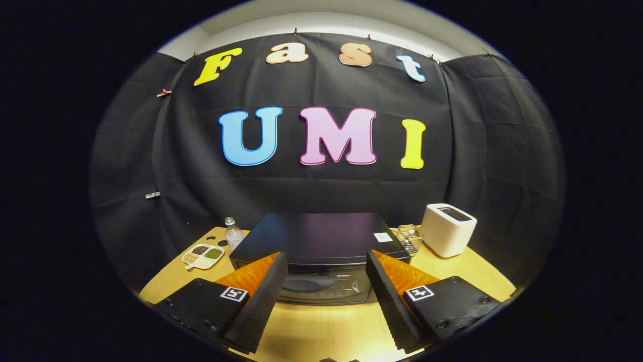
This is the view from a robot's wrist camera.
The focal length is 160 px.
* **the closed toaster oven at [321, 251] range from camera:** 27.0 cm.
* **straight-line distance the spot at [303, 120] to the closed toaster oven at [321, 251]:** 63.6 cm.
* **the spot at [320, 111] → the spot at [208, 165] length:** 61.0 cm.
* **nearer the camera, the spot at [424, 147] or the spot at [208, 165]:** The spot at [208, 165].
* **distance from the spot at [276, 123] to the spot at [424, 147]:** 78.6 cm.
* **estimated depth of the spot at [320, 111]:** 68.1 cm.
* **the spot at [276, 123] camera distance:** 66.5 cm.
